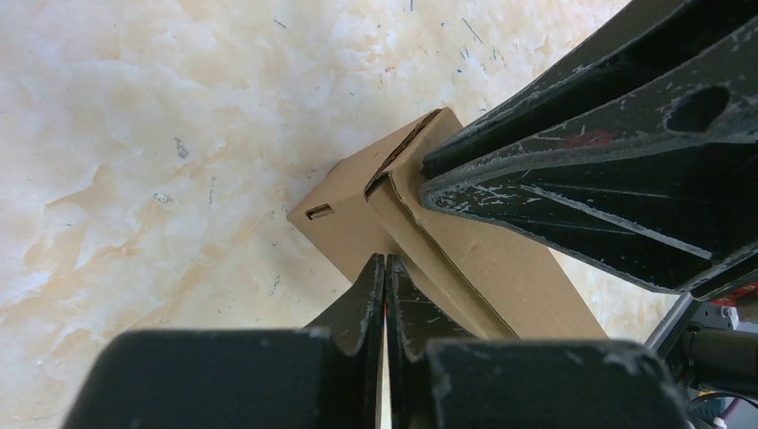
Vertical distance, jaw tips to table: 8 centimeters
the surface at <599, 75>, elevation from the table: 16 centimeters
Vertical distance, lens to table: 21 centimeters
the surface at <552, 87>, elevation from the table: 15 centimeters
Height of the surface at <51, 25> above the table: 0 centimeters
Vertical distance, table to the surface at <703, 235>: 17 centimeters
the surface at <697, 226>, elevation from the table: 17 centimeters
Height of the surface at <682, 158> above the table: 17 centimeters
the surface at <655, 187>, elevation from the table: 16 centimeters
